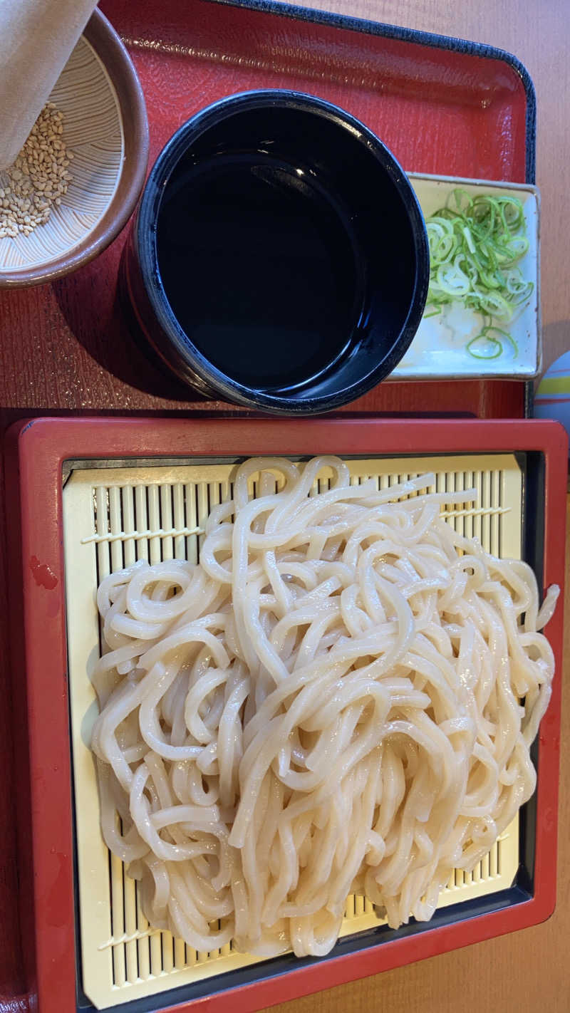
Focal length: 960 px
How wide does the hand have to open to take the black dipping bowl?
Roughly 98 mm.
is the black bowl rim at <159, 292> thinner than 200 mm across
yes
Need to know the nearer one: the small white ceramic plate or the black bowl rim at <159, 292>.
The black bowl rim is closer.
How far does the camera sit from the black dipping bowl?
The black dipping bowl sits about 316 mm away.
